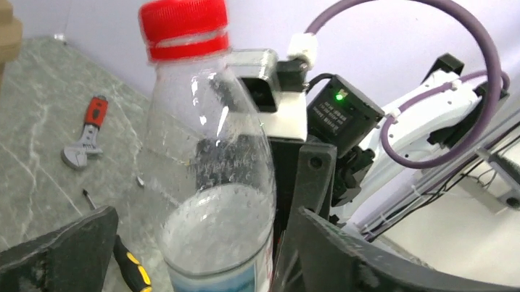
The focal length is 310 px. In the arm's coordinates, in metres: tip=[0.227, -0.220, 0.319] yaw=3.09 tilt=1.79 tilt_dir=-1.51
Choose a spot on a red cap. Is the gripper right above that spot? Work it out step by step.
Red cap: pixel (172, 18)
Spot straight below the gripper: (204, 212)
Gap right in the image ≈ -0.045 m
Gap up in the image ≈ 0.000 m
Image right, in the arm's axes = (cos(yaw), sin(yaw)) = (cos(3.09), sin(3.09)) = (-0.999, 0.052)
Image up, in the arm's axes = (-sin(yaw), cos(yaw)) = (-0.052, -0.999)
Move = gap right × image right + gap up × image up = -0.045 × (-0.999, 0.052) + 0.000 × (-0.052, -0.999) = (0.045, -0.002) m
New position = tip + move = (0.227, -0.220) + (0.045, -0.002) = (0.272, -0.222) m
Distance to move = √(0.045² + (-0.002)²) = 0.045 m
Lined up (within 0.02 m)? 0.045 ≥ 0.02, so no
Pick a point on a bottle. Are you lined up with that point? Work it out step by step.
Bottle: pixel (204, 159)
Spot straight below the gripper: (204, 212)
Gap right in the image ≈ -0.015 m
Gap up in the image ≈ -0.005 m (measured in the arm's xy plane; from this camera angle, the point appears above the landing spot)
Image right, in the arm's axes = (cos(yaw), sin(yaw)) = (cos(3.09), sin(3.09)) = (-0.999, 0.052)
Image up, in the arm's axes = (-sin(yaw), cos(yaw)) = (-0.052, -0.999)
Move = gap right × image right + gap up × image up = -0.015 × (-0.999, 0.052) + (-0.005) × (-0.052, -0.999) = (0.015, 0.004) m
New position = tip + move = (0.227, -0.220) + (0.015, 0.004) = (0.242, -0.216) m
Distance to move = √(0.015² + 0.004²) = 0.016 m
Lined up (within 0.02 m)? 0.016 < 0.02, so yes
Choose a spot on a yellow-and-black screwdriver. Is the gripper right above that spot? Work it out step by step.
Yellow-and-black screwdriver: pixel (133, 272)
Spot straight below the gripper: (204, 212)
Gap right in the image ≈ 0.017 m (measured in the arm's xy plane; from this camera angle, the point appears left of the landing spot)
Gap up in the image ≈ 0.149 m (measured in the arm's xy plane; from this camera angle, the point appears below the landing spot)
Image right, in the arm's axes = (cos(yaw), sin(yaw)) = (cos(3.09), sin(3.09)) = (-0.999, 0.052)
Image up, in the arm's axes = (-sin(yaw), cos(yaw)) = (-0.052, -0.999)
Move = gap right × image right + gap up × image up = 0.017 × (-0.999, 0.052) + 0.149 × (-0.052, -0.999) = (-0.025, -0.148) m
New position = tip + move = (0.227, -0.220) + (-0.025, -0.148) = (0.202, -0.368) m
Distance to move = √((-0.025)² + (-0.148)²) = 0.150 m
Lined up (within 0.02 m)? 0.150 ≥ 0.02, so no
